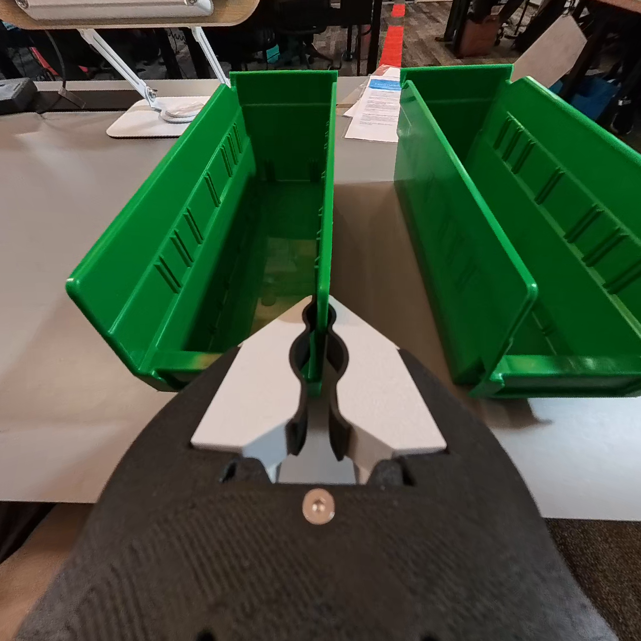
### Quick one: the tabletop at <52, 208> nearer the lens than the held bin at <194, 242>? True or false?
false

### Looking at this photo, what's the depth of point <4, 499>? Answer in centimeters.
Approximately 15.2 centimeters.

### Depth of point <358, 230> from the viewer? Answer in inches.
I'd say 11.1 inches.

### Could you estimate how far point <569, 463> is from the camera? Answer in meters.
About 0.157 meters from the camera.

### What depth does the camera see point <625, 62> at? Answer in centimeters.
About 152.1 centimeters from the camera.

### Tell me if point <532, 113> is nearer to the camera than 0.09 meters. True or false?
false

